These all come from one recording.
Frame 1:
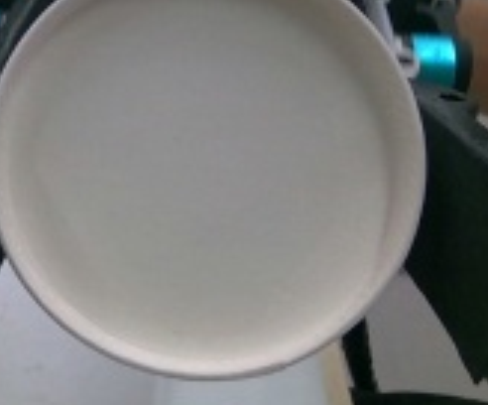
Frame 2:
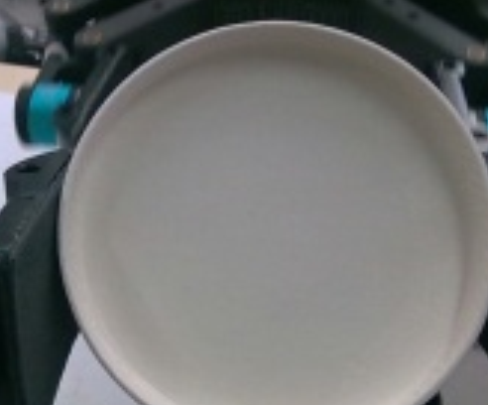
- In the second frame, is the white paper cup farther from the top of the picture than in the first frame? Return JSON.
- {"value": "yes"}
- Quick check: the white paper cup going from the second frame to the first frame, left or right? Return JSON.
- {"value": "left"}
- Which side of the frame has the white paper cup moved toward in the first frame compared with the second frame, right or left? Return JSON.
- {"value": "left"}
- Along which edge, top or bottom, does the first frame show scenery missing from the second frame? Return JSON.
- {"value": "bottom"}
